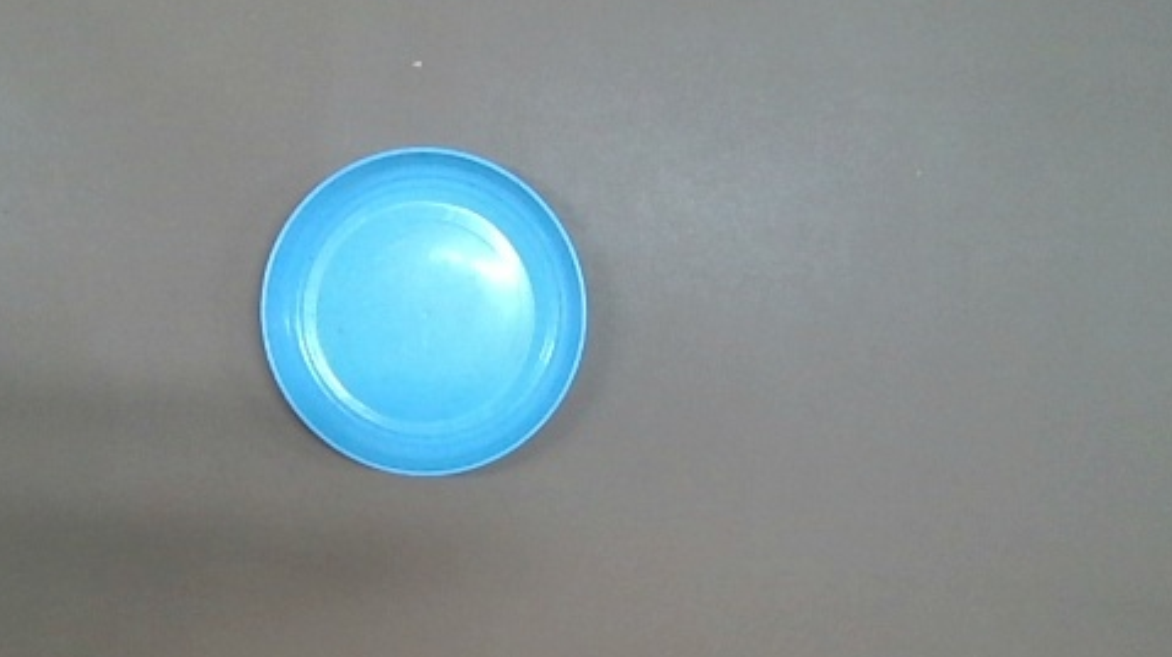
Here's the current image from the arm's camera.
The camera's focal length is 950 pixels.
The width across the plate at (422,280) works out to 19.7 centimeters.
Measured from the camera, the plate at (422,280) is 58.7 centimeters away.
